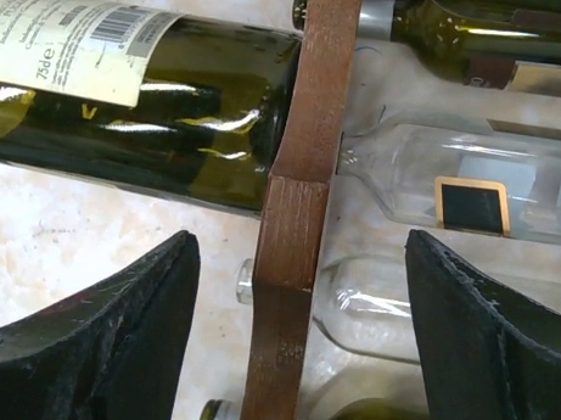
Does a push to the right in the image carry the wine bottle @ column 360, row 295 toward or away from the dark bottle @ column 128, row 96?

away from

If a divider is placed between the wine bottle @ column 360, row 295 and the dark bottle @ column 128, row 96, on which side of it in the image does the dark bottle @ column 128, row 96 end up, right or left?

left

